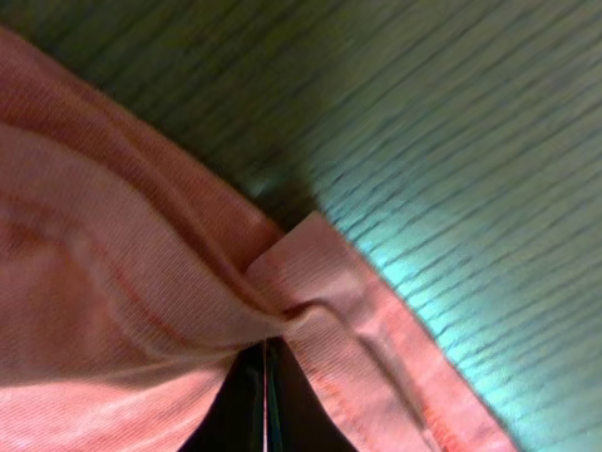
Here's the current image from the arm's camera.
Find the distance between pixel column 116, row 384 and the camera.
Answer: 9.5 cm
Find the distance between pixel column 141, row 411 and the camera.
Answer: 10.2 cm
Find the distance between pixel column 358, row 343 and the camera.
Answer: 10.2 cm
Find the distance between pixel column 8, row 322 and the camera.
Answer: 8.7 cm
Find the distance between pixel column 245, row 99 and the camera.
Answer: 7.8 cm
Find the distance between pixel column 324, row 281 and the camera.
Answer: 9.5 cm
